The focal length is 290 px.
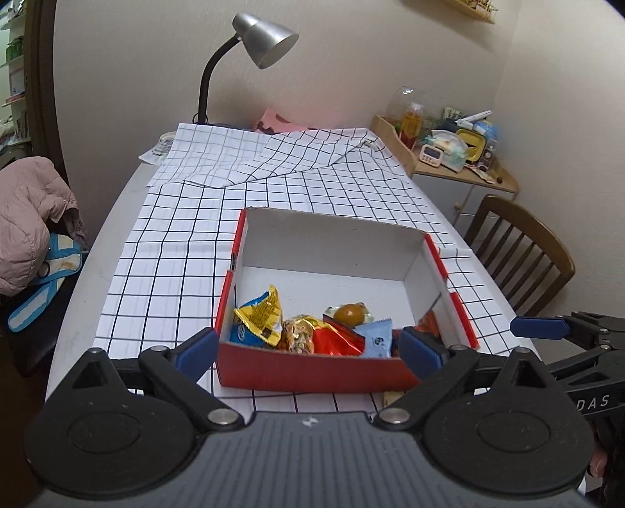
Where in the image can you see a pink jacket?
(27, 219)

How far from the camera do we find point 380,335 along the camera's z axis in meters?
0.354

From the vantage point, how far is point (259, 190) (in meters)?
0.640

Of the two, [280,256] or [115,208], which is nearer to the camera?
[280,256]

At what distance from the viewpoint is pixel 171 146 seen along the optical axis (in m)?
0.721

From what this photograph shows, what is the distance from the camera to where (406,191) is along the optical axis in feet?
2.540

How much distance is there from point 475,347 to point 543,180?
3.480ft

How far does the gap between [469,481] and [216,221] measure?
55.0 cm

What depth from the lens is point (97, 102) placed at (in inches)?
29.08

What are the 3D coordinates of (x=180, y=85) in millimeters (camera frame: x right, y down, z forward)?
(-442, -603, 804)

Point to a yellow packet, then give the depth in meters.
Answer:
(260,317), 0.315 meters

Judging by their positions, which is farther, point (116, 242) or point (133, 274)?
point (116, 242)

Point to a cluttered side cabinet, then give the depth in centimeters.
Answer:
(449, 145), 91.0 centimeters

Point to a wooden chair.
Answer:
[520, 250]

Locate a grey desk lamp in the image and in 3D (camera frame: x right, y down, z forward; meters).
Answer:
(266, 43), at (-0.105, -0.532, 0.567)

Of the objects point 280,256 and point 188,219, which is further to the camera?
point 188,219

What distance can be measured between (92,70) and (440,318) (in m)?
1.240

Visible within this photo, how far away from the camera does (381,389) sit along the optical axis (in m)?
0.324

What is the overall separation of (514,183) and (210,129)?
1.212 metres

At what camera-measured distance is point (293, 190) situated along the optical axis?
666 millimetres

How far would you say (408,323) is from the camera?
43.1cm

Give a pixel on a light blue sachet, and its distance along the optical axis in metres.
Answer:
[377,338], 0.352 metres

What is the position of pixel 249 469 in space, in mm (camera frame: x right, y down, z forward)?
(-11, 39, 44)
